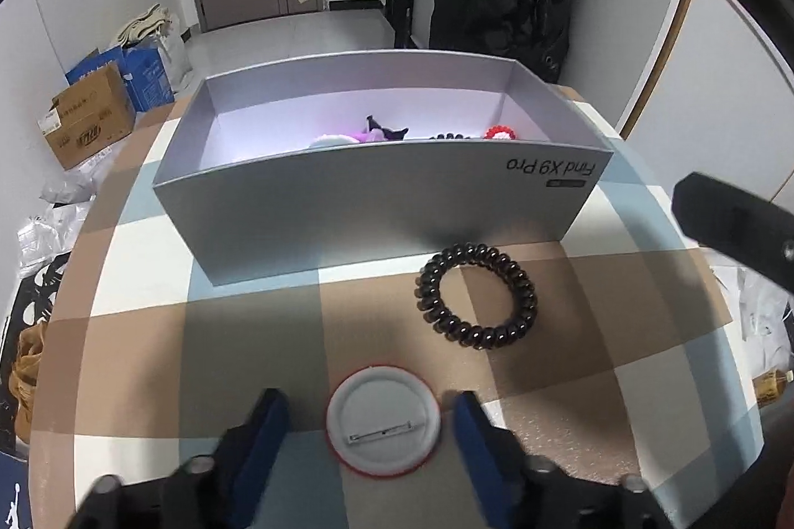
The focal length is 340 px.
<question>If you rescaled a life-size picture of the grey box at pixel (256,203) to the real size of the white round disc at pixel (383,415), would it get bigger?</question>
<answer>no</answer>
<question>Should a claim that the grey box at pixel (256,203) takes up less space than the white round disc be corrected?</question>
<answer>yes</answer>
